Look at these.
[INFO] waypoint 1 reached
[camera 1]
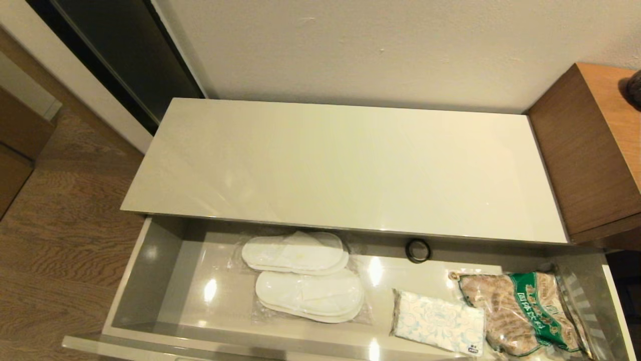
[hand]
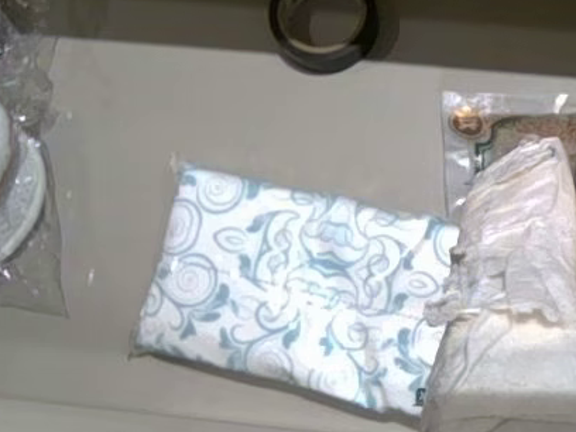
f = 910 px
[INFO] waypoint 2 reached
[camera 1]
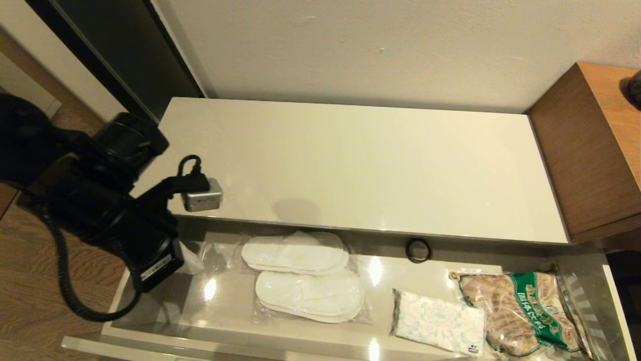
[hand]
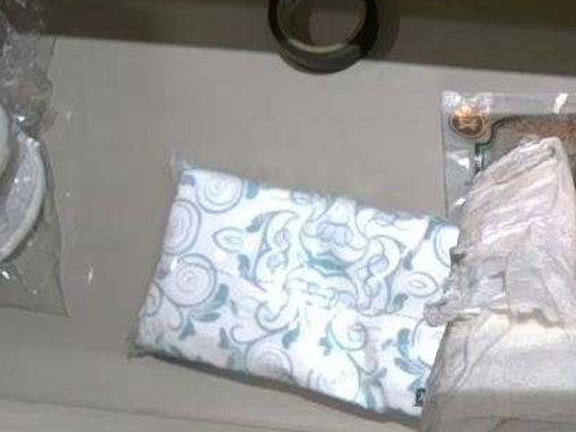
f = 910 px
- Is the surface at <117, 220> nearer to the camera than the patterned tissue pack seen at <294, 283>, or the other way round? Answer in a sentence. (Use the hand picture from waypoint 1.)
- The patterned tissue pack seen at <294, 283> is nearer the lens.
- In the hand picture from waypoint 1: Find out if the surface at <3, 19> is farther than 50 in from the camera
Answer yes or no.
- no
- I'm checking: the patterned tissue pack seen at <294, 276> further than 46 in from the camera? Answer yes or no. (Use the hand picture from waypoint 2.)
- no
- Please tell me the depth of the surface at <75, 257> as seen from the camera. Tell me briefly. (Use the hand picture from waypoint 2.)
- 21.9 in.
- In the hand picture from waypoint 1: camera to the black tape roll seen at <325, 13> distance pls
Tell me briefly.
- About 21.6 in.
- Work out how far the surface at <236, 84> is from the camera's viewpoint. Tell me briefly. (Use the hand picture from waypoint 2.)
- About 22.1 in.
